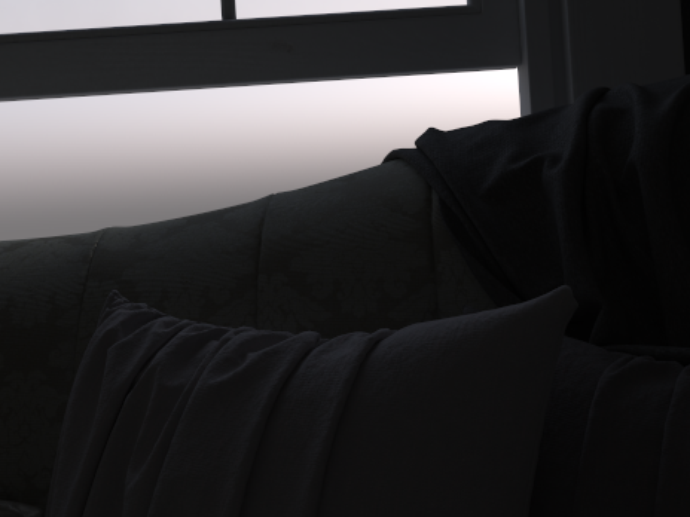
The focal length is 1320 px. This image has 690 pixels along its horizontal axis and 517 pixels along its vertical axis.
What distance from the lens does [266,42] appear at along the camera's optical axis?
211 cm

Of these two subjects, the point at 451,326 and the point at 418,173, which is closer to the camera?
the point at 451,326

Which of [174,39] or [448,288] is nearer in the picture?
[448,288]

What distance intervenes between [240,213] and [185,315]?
180mm

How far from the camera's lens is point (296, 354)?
48.1 inches

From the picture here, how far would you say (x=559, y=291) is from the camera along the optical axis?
1179 millimetres

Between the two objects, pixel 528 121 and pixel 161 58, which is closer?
pixel 528 121

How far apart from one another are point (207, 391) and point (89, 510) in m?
0.16

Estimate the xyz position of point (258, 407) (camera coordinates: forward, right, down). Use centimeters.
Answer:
(118, -8, 13)

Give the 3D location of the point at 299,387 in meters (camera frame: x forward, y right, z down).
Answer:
(1.18, -0.04, 0.12)

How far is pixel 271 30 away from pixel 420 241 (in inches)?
28.5

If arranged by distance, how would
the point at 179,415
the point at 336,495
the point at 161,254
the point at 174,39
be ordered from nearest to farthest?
the point at 336,495
the point at 179,415
the point at 161,254
the point at 174,39

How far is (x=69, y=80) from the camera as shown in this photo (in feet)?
6.88

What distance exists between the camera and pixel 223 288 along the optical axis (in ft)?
4.99

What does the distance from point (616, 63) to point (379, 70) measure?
372mm

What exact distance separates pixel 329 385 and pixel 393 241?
1.23ft

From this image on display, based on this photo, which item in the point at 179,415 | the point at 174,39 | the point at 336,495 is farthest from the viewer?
the point at 174,39

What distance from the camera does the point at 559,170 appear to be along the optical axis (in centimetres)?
144

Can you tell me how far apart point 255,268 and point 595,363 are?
0.45m

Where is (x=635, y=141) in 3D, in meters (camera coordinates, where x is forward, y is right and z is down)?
(1.44, 0.32, -0.13)

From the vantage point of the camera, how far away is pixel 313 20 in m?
2.11

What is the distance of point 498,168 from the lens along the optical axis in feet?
4.97

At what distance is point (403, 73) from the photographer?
2.12 meters
